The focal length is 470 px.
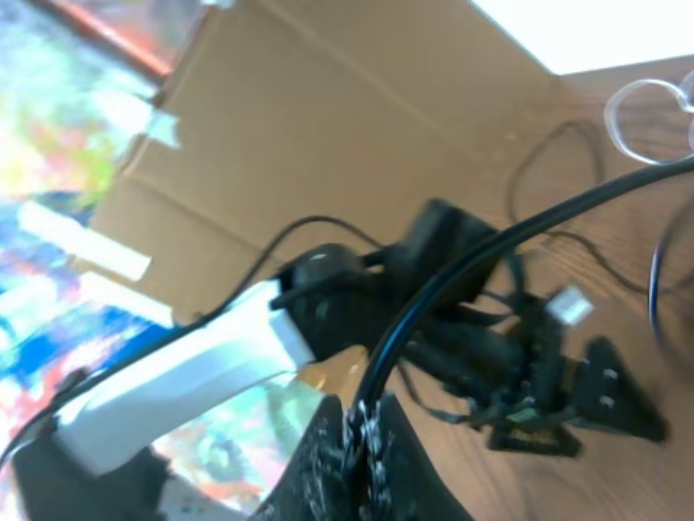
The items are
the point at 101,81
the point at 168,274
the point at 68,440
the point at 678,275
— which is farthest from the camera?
the point at 168,274

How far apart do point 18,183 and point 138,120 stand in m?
0.237

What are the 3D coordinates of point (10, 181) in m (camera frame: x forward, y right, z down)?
(0.815, -0.589, -0.138)

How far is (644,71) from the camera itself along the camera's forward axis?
69.3 cm

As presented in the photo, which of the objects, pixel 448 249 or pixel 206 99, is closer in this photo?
pixel 448 249

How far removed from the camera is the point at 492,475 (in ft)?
1.845

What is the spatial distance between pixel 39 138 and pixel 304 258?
0.699m

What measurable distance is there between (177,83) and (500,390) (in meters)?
0.736

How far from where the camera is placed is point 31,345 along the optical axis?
2.943ft

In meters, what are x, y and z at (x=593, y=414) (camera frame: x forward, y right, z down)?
(0.306, 0.162, 0.101)

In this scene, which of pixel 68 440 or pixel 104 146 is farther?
pixel 104 146

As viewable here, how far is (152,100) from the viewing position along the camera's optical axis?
82.2 centimetres

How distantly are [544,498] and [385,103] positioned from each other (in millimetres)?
690

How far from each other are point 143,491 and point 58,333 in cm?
67.0

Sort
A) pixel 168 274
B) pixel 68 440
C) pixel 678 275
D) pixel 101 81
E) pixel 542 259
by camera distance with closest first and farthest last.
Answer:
pixel 68 440 → pixel 678 275 → pixel 542 259 → pixel 101 81 → pixel 168 274

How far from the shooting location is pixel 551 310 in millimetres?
385

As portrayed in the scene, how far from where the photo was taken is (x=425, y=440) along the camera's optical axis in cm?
69.9

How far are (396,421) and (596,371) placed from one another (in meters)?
0.292

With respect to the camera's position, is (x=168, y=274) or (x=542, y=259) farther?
(x=168, y=274)

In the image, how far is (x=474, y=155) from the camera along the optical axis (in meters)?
0.951

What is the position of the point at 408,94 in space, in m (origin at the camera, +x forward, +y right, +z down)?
(0.891, 0.118, -0.315)

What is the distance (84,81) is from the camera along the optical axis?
79.4 centimetres

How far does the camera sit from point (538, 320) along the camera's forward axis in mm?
378
